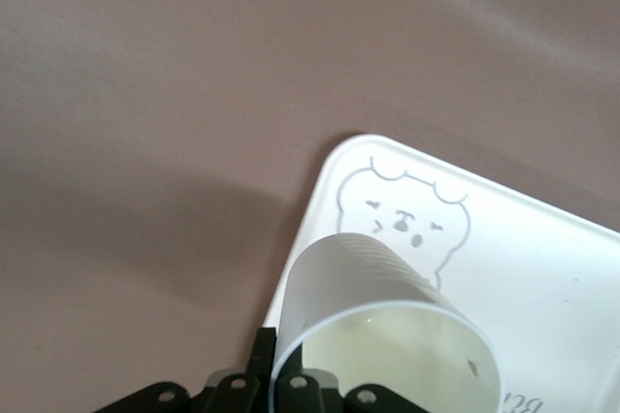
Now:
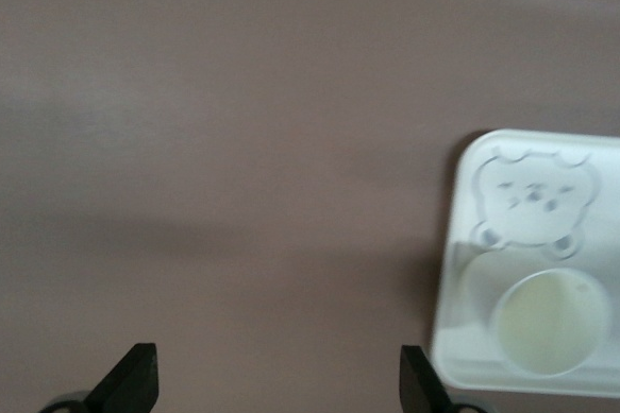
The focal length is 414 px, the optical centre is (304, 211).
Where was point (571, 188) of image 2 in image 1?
[442, 227]
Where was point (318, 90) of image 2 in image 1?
[176, 21]
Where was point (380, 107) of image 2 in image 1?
[248, 68]
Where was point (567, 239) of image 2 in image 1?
[425, 282]
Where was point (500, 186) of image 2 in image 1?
[366, 203]
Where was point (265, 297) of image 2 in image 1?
[40, 269]
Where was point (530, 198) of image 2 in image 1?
[395, 226]
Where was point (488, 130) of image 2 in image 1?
[368, 133]
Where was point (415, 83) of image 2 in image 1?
[297, 52]
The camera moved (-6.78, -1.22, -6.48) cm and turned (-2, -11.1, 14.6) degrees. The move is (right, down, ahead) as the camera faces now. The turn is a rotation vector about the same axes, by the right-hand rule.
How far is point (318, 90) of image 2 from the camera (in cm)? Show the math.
In image 1: (176, 21)
Lens distortion: small
With the camera's turn undone = (176, 21) rotated by (2, 11.1, -14.6) degrees = (215, 41)
Parallax in x = 215 − 318 = -103 px
Pixels from centre = 215 − 304 = -89 px
Depth = (focal length × move right − pixels from centre × move ahead) / parallax = (414 × (-6.78) − (-89) × (-6.48)) / (-103) = (-2806.92 − 576.72) / (-103) = -3383.64 / (-103) = 32.9 cm
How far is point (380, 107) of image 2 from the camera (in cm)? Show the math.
In image 1: (248, 68)
Lens distortion: small
With the camera's turn undone = (248, 68) rotated by (2, 11.1, -14.6) degrees = (292, 63)
Parallax in x = 292 − 380 = -88 px
Pixels from centre = 292 − 304 = -12 px
Depth = (focal length × move right − pixels from centre × move ahead) / parallax = (414 × (-6.78) − (-12) × (-6.48)) / (-88) = (-2806.92 − 77.76) / (-88) = -2884.68 / (-88) = 32.8 cm
